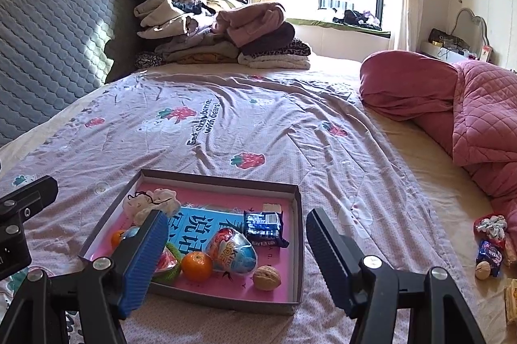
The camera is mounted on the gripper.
the blue snack packet at pixel x=262, y=227 aperture needed ... 56 mm
spatial distance the blue snack packet at pixel x=262, y=227 to the walnut at pixel x=267, y=278 ... 85 mm
farther from camera (the walnut at pixel x=267, y=278 vs the box) ... the box
distance camera to the blue snack packet at pixel x=262, y=227 ... 339 mm
